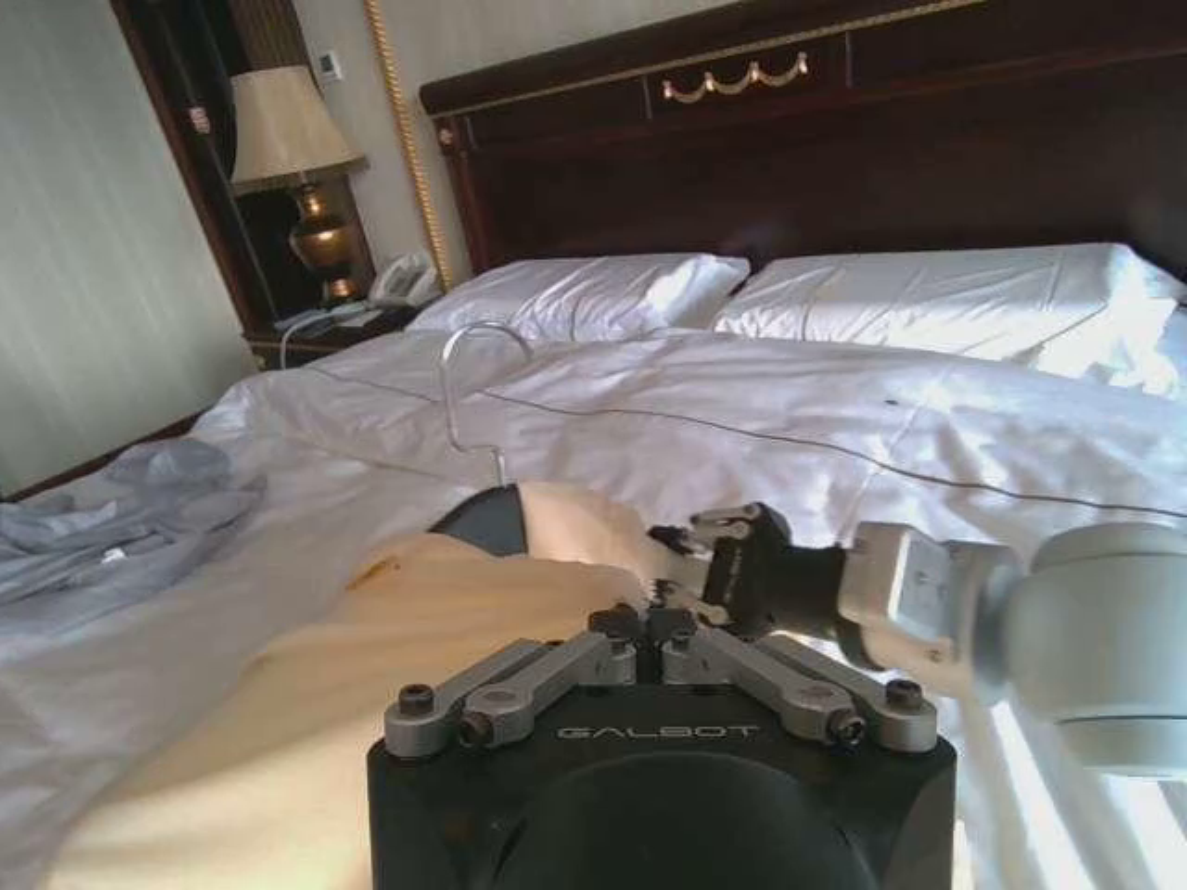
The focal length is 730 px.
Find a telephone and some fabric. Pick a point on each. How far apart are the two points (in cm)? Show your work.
Telephone: pixel (410, 282), depth ~ 231.0 cm
Fabric: pixel (607, 297), depth ~ 166.7 cm
Difference in the image plane ~ 64.2 cm
Depth difference = 231.0 - 166.7 = 64.3 cm
Straight-line distance = sqrt(difference in the image plane**2 + depth difference**2) = sqrt(64.2**2 + 64.3**2) = 90.9 cm
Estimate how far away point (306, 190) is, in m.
2.356
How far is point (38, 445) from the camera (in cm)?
298.3
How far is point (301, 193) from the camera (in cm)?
236.8
